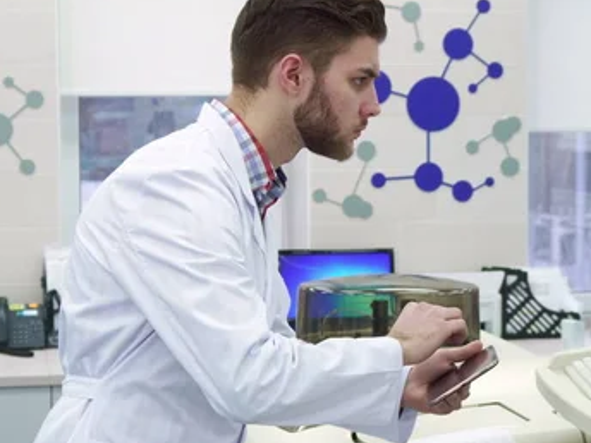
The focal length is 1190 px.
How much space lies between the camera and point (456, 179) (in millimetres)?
4602

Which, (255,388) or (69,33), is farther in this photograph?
(69,33)

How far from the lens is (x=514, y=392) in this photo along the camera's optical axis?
2.30 meters

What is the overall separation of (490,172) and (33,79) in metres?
1.77

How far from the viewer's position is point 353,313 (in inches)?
80.1

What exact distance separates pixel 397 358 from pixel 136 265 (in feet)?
1.19

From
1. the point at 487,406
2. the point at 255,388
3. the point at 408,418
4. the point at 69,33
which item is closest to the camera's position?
the point at 255,388

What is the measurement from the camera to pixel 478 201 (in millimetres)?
4621

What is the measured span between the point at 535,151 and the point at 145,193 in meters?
3.59

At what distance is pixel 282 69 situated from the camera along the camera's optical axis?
1650mm

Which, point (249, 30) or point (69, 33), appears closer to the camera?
point (249, 30)

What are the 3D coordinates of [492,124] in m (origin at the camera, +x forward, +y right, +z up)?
(4.61, 0.76, 0.38)

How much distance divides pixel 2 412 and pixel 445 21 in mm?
2173

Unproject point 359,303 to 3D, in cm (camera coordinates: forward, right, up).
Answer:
(204, 11, -14)

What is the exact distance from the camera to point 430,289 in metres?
2.07

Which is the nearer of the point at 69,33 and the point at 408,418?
the point at 408,418

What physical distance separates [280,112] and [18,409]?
2.47m

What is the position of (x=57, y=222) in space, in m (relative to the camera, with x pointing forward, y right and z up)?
(4.39, -0.88, 0.00)

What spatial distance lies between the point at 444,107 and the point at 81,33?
4.63ft

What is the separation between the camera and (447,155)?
4.59 meters

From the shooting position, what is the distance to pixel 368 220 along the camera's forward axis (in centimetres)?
455

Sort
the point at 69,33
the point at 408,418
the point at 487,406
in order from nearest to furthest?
the point at 408,418
the point at 487,406
the point at 69,33

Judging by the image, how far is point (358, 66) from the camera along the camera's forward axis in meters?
1.67
